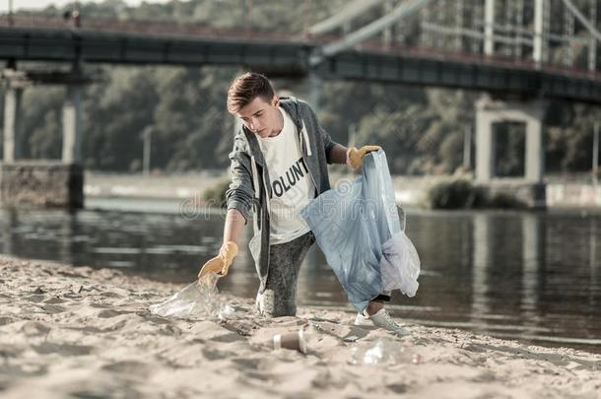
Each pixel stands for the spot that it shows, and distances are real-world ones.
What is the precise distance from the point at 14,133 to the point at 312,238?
1867 inches

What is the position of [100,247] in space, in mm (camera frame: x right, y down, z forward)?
(-3616, 875, 20609)

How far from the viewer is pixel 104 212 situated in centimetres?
4559

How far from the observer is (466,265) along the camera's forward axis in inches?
704

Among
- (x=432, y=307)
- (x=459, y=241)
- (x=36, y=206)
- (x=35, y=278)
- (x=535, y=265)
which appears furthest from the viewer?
(x=36, y=206)

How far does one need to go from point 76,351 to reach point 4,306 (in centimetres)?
145

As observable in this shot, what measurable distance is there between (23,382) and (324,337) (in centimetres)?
213

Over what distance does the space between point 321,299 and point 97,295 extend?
4384mm

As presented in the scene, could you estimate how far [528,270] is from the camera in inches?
671

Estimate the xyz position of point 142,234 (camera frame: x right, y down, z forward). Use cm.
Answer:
(-371, 83, 2670)

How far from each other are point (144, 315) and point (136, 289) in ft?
13.8

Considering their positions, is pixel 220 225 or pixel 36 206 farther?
pixel 36 206

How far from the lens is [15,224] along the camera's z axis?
30281 millimetres

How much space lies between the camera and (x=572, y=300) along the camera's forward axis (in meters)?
11.9

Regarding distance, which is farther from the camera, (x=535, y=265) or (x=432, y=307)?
(x=535, y=265)

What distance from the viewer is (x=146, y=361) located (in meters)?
4.38

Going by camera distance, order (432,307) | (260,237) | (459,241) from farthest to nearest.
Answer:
(459,241) → (432,307) → (260,237)

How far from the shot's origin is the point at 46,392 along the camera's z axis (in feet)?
11.8

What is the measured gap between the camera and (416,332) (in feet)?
24.0

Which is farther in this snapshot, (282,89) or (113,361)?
(282,89)

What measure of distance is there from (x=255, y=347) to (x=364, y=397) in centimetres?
112

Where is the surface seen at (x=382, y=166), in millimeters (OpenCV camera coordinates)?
(462, -183, 6387)

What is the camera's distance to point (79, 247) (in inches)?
794
